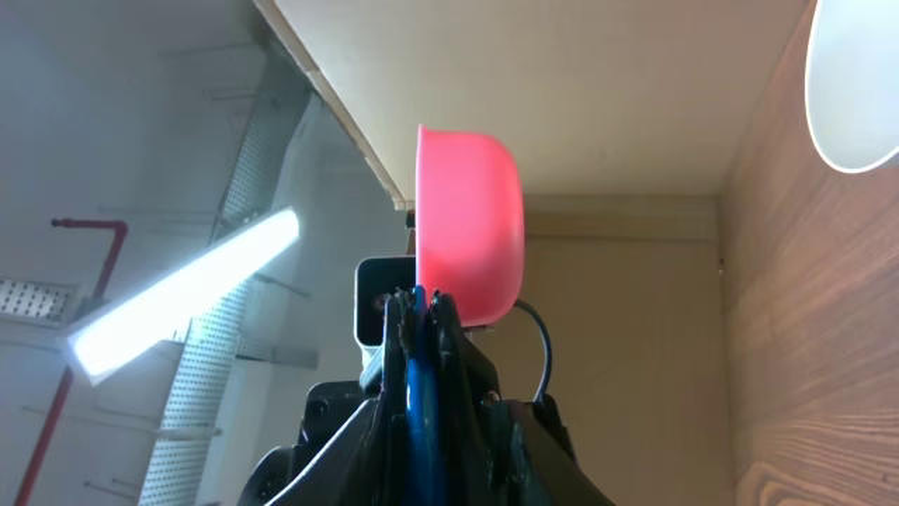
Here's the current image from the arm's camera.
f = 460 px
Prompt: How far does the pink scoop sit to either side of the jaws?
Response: Right 8 millimetres

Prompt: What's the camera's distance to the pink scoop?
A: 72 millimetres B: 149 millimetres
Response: B

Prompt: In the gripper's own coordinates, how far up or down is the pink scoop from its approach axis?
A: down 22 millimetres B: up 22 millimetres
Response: B

